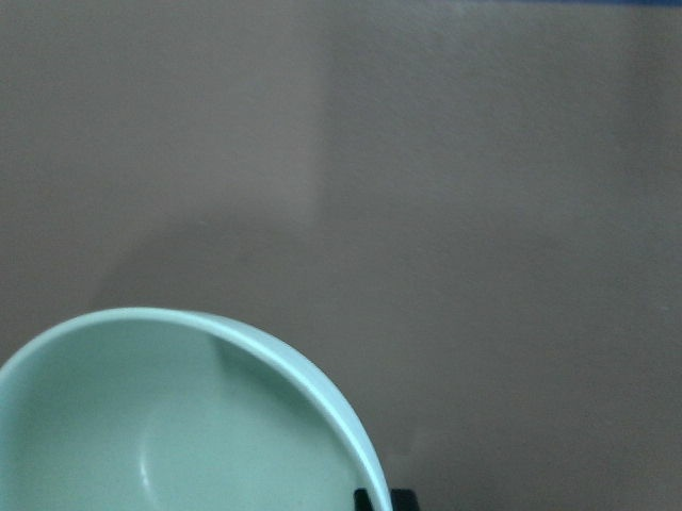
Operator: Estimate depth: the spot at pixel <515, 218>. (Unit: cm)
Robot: 18.4 centimeters from the camera.
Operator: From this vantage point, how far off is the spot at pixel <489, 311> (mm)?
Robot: That's 186 millimeters.
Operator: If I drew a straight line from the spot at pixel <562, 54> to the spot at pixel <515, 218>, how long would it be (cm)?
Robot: I get 6.2 centimeters.
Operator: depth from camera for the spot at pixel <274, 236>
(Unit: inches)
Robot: It's 7.8 inches away.
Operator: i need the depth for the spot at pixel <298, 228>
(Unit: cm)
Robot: 19.7 centimeters from the camera.
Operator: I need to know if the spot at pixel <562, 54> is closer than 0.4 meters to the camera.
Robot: Yes
